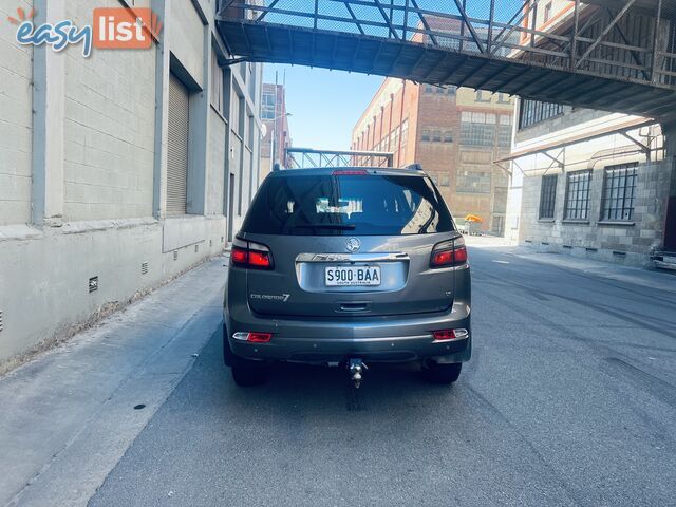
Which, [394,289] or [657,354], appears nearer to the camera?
[394,289]

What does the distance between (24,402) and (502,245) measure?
85.4 feet

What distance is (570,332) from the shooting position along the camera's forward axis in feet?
20.6

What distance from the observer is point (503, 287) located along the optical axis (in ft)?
33.2

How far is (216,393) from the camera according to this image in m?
3.82

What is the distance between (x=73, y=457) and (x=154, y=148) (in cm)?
643

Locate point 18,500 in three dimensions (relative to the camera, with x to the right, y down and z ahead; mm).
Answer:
(-1605, 1239, 2400)

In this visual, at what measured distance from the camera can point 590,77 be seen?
1253 cm

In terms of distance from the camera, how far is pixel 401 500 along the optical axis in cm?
246

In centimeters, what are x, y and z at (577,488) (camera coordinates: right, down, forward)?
(129, 127, 258)

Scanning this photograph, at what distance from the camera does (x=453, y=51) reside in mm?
12281

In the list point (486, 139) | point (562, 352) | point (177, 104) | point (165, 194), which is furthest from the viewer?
point (486, 139)

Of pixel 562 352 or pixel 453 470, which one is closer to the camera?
pixel 453 470

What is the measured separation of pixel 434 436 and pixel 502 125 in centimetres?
5298

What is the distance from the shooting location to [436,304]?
331 centimetres

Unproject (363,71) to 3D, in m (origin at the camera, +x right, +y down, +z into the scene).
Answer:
(0.75, -5.31, 13.93)

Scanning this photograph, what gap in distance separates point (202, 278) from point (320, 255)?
23.2 feet

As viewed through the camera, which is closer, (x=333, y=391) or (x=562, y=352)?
(x=333, y=391)

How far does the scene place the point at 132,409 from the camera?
351cm

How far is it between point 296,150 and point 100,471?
1231 inches

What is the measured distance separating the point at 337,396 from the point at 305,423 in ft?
1.69

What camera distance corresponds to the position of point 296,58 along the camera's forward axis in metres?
13.6

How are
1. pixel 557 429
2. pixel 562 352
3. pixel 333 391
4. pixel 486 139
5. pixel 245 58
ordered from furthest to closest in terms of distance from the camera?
pixel 486 139 → pixel 245 58 → pixel 562 352 → pixel 333 391 → pixel 557 429
